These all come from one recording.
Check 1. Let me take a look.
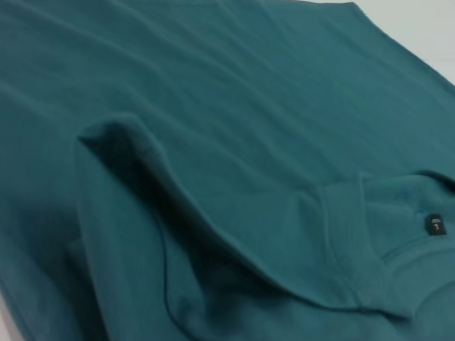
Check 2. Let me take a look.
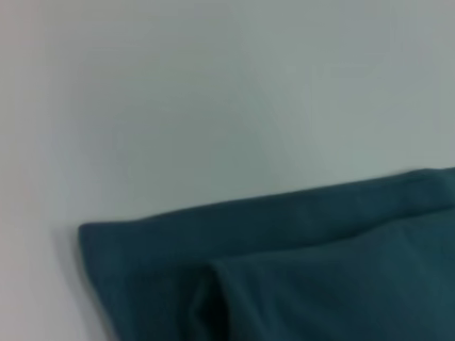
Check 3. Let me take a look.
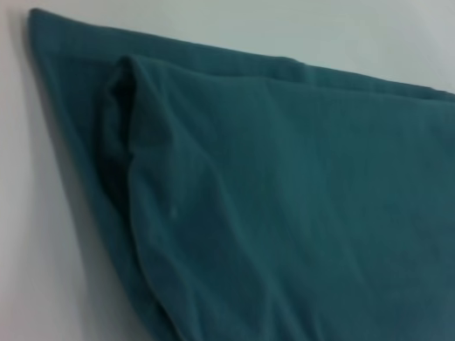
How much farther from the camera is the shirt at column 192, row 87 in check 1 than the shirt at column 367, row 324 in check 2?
165 mm
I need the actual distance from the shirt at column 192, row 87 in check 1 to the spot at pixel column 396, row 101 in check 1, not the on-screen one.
211 mm
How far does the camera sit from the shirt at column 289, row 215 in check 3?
293 mm
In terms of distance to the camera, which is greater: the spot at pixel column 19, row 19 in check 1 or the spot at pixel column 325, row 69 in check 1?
the spot at pixel column 325, row 69 in check 1
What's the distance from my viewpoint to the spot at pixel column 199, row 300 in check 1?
274 mm
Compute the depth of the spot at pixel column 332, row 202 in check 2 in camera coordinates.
281 mm
